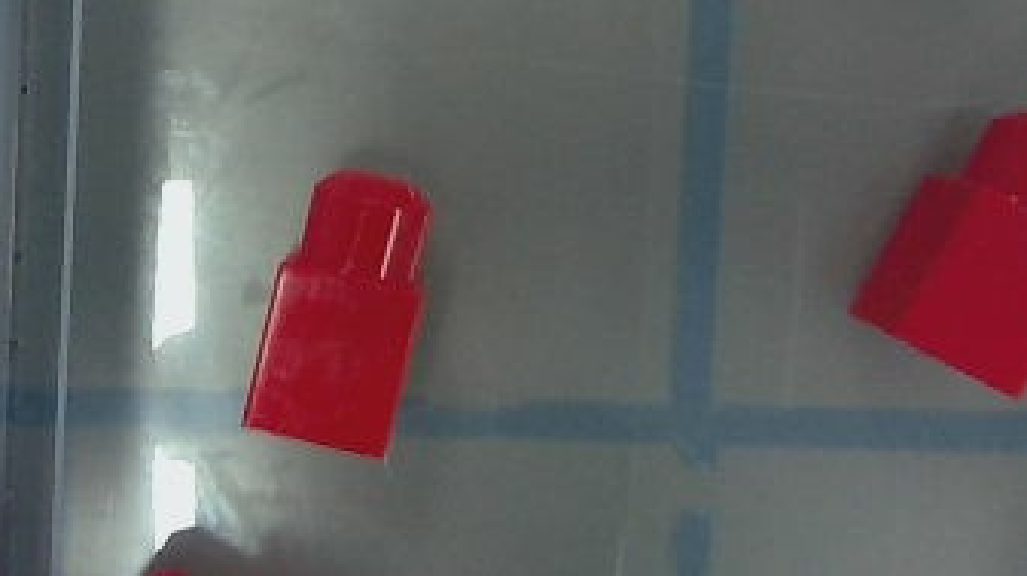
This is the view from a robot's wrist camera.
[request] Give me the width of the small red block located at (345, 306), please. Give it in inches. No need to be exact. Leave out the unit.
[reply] 1
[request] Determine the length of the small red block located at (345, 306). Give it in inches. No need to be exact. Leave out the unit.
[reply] 2
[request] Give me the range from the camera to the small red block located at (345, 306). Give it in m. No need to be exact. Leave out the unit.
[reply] 0.29
